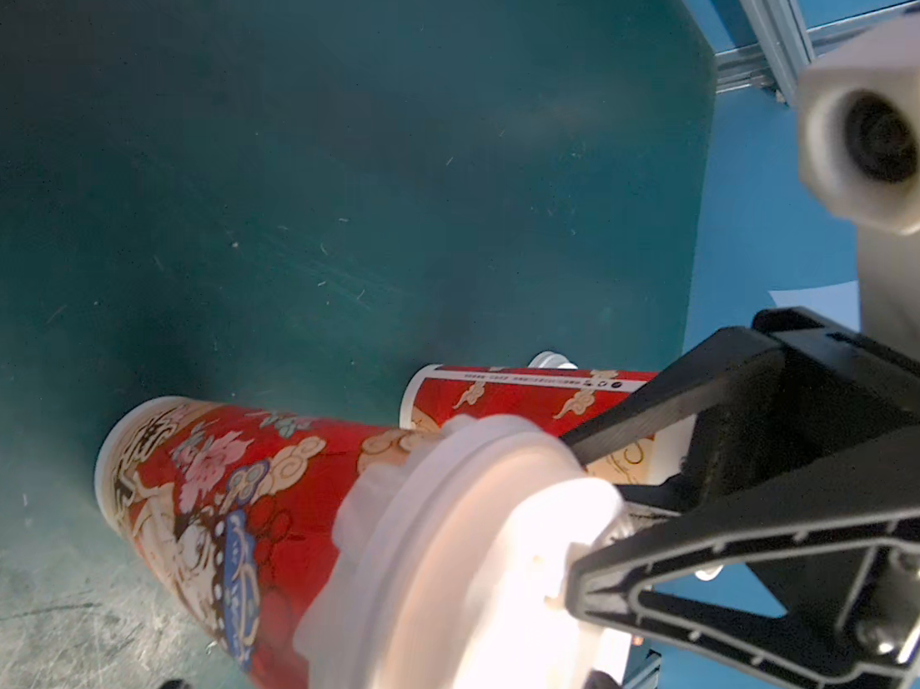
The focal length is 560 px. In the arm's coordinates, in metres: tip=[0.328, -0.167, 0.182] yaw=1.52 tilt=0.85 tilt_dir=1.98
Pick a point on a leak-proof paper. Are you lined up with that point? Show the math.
Leak-proof paper: pixel (349, 517)
Spot straight below the gripper: (383, 678)
Gap right in the picture ≈ 0.009 m (measured in the arm's xy plane; from this camera angle, the point appears left of the landing spot)
Gap up in the picture ≈ 0.018 m
Picture right, in the arm's axes = (cos(yaw), sin(yaw)) = (cos(1.52), sin(1.52)) = (0.051, 0.999)
Picture up, in the arm's axes = (-sin(yaw), cos(yaw)) = (-0.999, 0.051)
Move = gap right × picture right + gap up × picture up = 0.009 × (0.051, 0.999) + 0.018 × (-0.999, 0.051) = (-0.018, 0.010) m
Goal = tip + move = (0.328, -0.167) + (-0.018, 0.010) = (0.310, -0.157) m
Distance to move = √((-0.018)² + 0.010²) = 0.021 m
Lined up (within 0.02 m)? 0.021 ≥ 0.02, so no
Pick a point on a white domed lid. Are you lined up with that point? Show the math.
White domed lid: pixel (463, 605)
Spot straight below the gripper: (383, 678)
Gap right in the picture ≈ 0.013 m
Gap up in the picture ≈ 0.010 m
Picture right, in the arm's axes = (cos(yaw), sin(yaw)) = (cos(1.52), sin(1.52)) = (0.051, 0.999)
Picture up, in the arm's axes = (-sin(yaw), cos(yaw)) = (-0.999, 0.051)
Move = gap right × picture right + gap up × picture up = 0.013 × (0.051, 0.999) + 0.010 × (-0.999, 0.051) = (-0.009, 0.013) m
Goal = tip + move = (0.328, -0.167) + (-0.009, 0.013) = (0.319, -0.154) m
Distance to move = √((-0.009)² + 0.013²) = 0.016 m
Lined up (within 0.02 m)? 0.016 < 0.02, so yes
